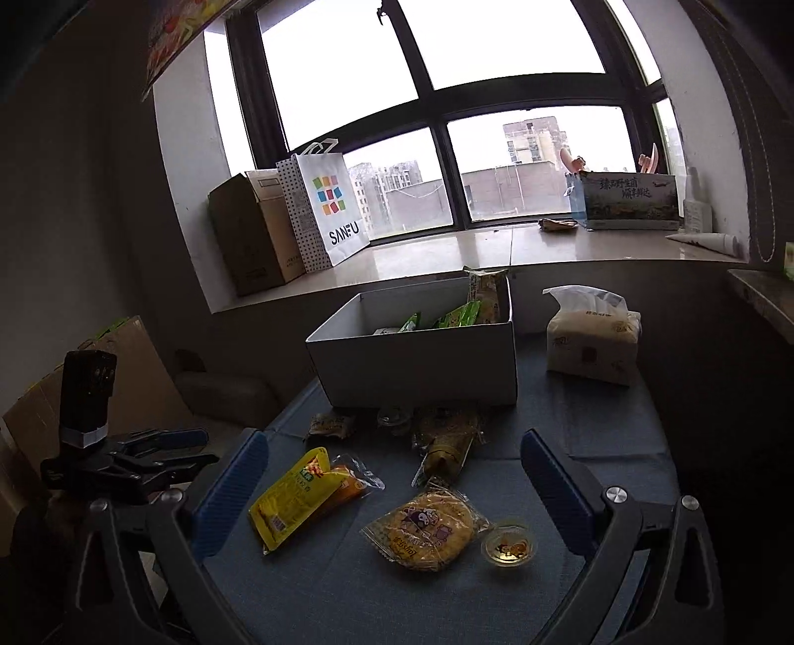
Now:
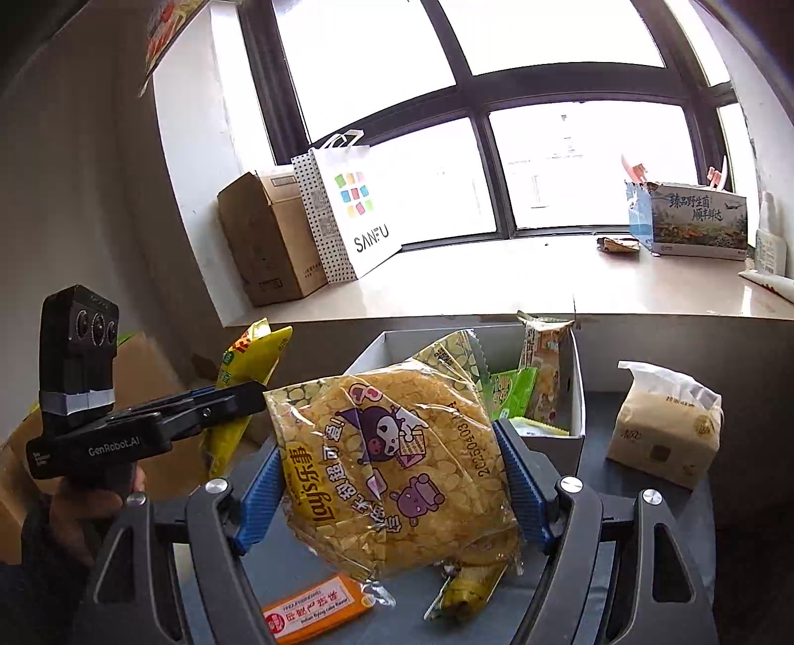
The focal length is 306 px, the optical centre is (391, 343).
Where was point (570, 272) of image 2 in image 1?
[512, 245]
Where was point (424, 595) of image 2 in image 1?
[406, 474]
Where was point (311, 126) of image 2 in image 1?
[288, 137]
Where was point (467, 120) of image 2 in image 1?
[428, 129]
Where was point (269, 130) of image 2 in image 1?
[252, 140]
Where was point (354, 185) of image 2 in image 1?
[329, 187]
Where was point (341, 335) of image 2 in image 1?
[318, 306]
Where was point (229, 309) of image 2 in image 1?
[217, 298]
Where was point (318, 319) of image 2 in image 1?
[298, 294]
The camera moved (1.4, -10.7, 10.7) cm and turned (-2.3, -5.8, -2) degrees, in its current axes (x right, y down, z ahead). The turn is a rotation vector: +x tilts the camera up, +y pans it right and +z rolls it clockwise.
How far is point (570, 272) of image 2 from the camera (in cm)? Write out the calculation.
In image 1: (512, 245)
Lens distortion: too large to triangulate
Depth ≈ 48.9 cm
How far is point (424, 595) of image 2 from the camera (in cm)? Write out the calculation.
In image 1: (406, 474)
Lens distortion: too large to triangulate
Depth ≈ 21.9 cm
